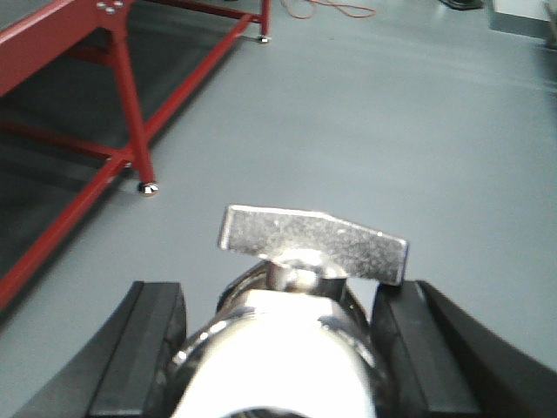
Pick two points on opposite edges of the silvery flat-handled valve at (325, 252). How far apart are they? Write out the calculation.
Actual span ≈ 5.0 cm
Edges: (220, 244), (404, 259)
Span in pixels = √((404 − 220)² + (259 − 244)²) = 185 px
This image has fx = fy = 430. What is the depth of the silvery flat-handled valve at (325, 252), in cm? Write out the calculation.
Distance = focal length × actual span ÷ span in pixels = 430 × 5.0 ÷ 185 = 11.6 cm
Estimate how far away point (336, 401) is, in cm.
8.4
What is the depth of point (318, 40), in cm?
260.6
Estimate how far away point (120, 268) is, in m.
1.41
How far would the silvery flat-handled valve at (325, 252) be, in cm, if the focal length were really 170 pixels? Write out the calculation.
Distance = focal length × actual span ÷ span in pixels = 170 × 5.0 ÷ 185 = 4.6 cm
